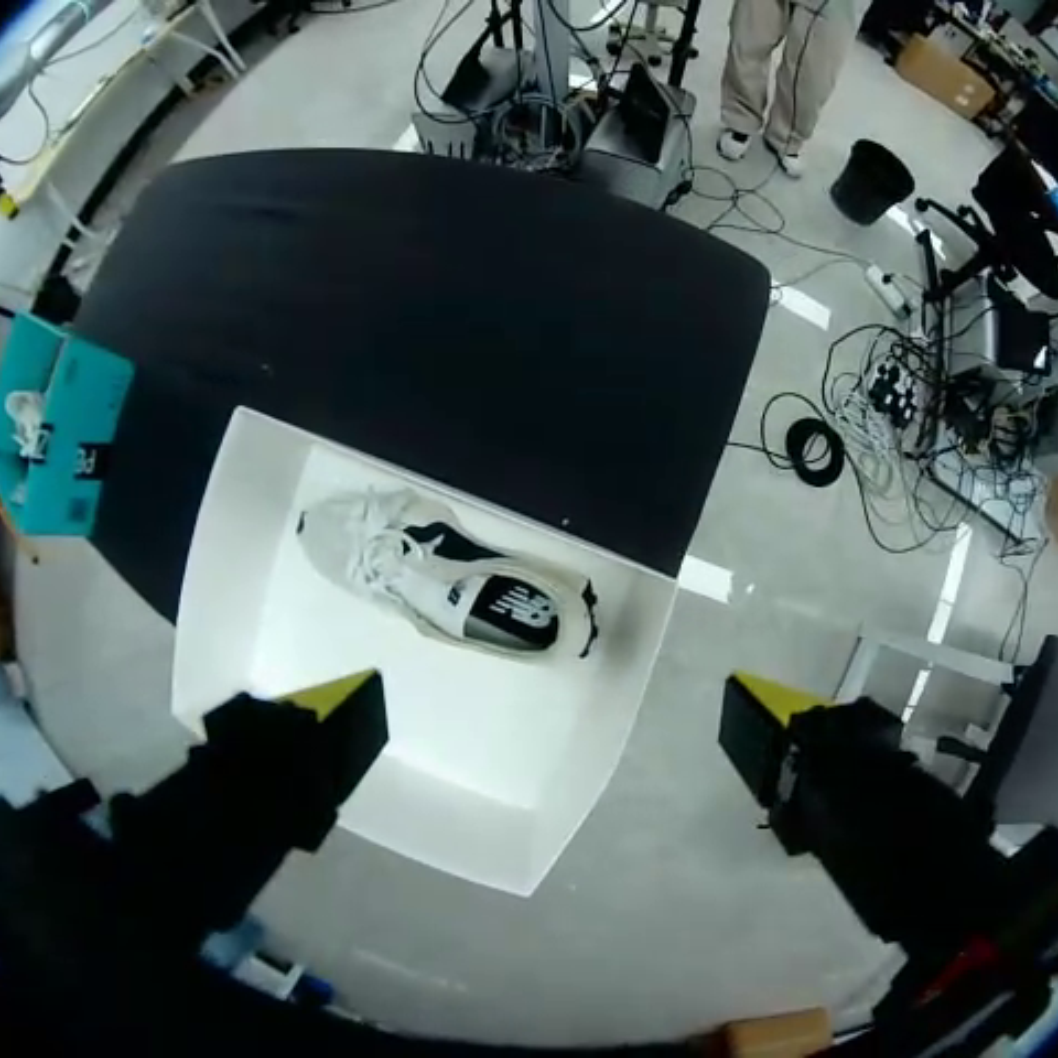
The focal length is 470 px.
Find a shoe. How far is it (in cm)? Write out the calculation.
Location: (395, 549)
Edges: (421, 629), (468, 537)
Apparent size = sqrt((468 - 421)^2 + (629 - 537)^2) = 103 px
Physical size: about 8.7 cm
Distance from the camera = focal length * physical size / apparent size = 470 * 8.7 / 103 = 39.7 cm
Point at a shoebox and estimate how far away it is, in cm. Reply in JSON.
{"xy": [503, 750], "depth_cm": 44.3}
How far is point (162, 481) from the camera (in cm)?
46.3
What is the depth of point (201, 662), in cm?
34.7
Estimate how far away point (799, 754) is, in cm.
6.7
